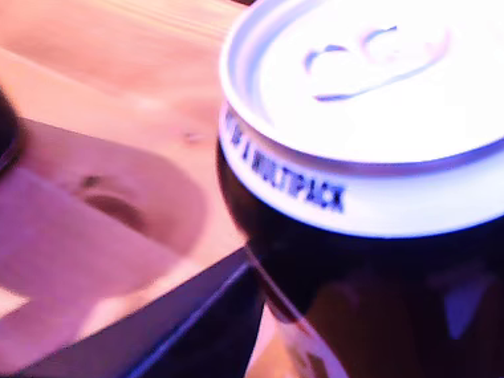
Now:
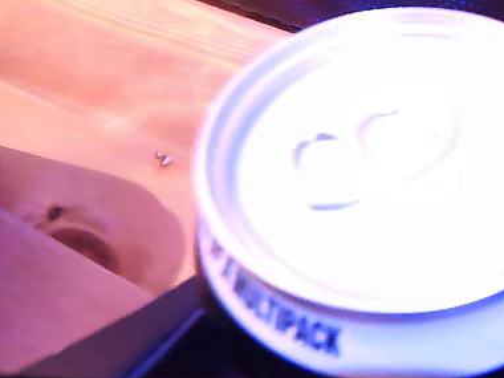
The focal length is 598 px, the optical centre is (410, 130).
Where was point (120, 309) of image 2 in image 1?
[145, 267]
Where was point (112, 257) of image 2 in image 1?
[141, 221]
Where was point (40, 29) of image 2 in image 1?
[82, 23]
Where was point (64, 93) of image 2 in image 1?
[102, 78]
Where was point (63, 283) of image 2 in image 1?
[94, 243]
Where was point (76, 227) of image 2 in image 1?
[109, 194]
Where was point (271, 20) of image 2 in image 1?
hidden
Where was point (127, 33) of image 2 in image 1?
[162, 27]
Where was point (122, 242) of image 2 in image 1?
[150, 208]
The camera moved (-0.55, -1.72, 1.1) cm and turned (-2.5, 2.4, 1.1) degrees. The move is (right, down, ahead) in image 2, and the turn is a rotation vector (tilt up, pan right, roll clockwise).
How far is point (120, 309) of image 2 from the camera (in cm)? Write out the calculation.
In image 1: (145, 267)
Lens distortion: small
Corrected for the turn = (145, 267) rotated by (2.5, -2.4, -1.1) degrees = (120, 248)
Parallax in y = 248 - 309 = -61 px
Pixels from centre = 248 - 130 = 118 px
Depth = (focal length * move down - pixels from centre * move ahead) / parallax = (598 * (-1.72) - 118 * 1.1) / (-61) = (-1028.56 - 129.8) / (-61) = -1158.36 / (-61) = 19.0 cm
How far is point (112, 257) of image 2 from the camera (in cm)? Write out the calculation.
In image 1: (141, 221)
Lens distortion: small
Corrected for the turn = (141, 221) rotated by (2.5, -2.4, -1.1) degrees = (114, 201)
Parallax in y = 201 - 257 = -56 px
Pixels from centre = 201 - 130 = 71 px
Depth = (focal length * move down - pixels from centre * move ahead) / parallax = (598 * (-1.72) - 71 * 1.1) / (-56) = (-1028.56 - 78.1) / (-56) = -1106.66 / (-56) = 19.8 cm
